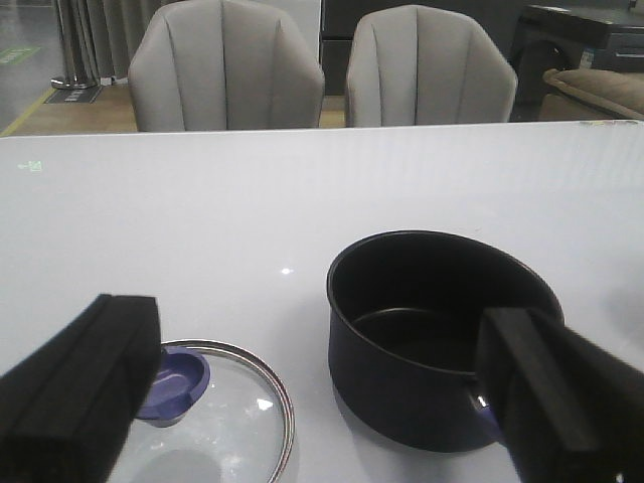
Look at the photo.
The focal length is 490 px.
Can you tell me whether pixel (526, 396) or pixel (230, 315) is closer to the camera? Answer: Looks like pixel (526, 396).
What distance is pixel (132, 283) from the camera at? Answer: About 50.1 cm.
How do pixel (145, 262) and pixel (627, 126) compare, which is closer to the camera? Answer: Looks like pixel (145, 262).
